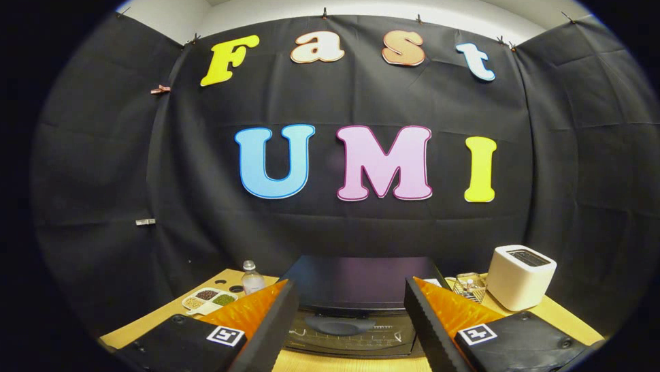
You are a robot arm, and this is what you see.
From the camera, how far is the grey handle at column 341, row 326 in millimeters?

260

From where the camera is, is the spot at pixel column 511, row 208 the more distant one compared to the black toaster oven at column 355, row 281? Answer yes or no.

yes

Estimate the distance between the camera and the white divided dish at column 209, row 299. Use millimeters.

494

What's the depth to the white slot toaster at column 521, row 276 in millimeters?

341

